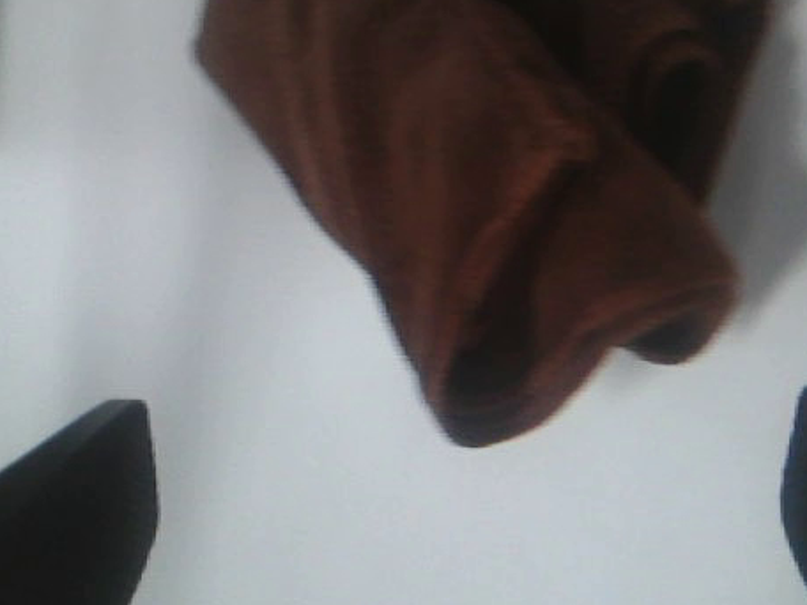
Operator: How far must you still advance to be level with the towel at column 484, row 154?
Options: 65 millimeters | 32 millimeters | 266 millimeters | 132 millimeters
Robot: 65 millimeters
